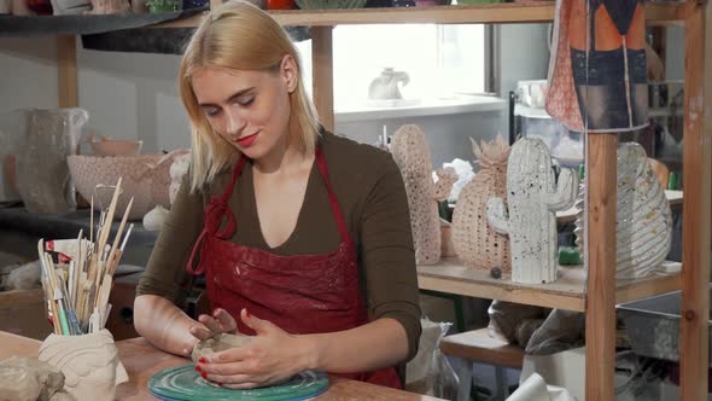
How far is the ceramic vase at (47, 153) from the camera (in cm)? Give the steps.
Opposite edges: (54, 108), (41, 212)
Real span ≈ 31.2 cm
Span in pixels = √((54 - 41)² + (212 - 108)²) = 105 px
Focal length ≈ 1100 px
Distance = focal length · real span / span in pixels = 1100 · 31.2 / 105 = 326.9 cm
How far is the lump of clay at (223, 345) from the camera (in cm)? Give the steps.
Opposite edges: (191, 358), (251, 336)
Real span ≈ 9.3 cm
Span in pixels = √((251 - 191)² + (358 - 336)²) = 64 px
Distance = focal length · real span / span in pixels = 1100 · 9.3 / 64 = 159.8 cm
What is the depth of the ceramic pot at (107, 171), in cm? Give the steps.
Opposite edges: (71, 180), (170, 180)
Real span ≈ 27.2 cm
Span in pixels = 170 - 71 = 99 px
Distance = focal length · real span / span in pixels = 1100 · 27.2 / 99 = 302.2 cm
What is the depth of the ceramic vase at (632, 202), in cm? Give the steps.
Opposite edges: (623, 142), (623, 280)
Real span ≈ 29.2 cm
Span in pixels = 280 - 142 = 138 px
Distance = focal length · real span / span in pixels = 1100 · 29.2 / 138 = 232.8 cm
